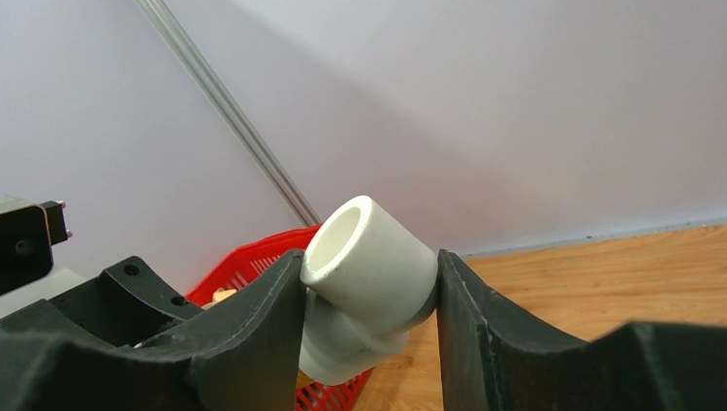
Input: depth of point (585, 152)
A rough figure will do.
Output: 61cm
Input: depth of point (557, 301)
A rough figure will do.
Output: 59cm
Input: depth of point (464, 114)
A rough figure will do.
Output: 67cm
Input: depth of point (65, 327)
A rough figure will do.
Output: 18cm
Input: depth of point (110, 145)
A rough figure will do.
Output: 74cm
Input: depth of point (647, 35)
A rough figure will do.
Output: 49cm
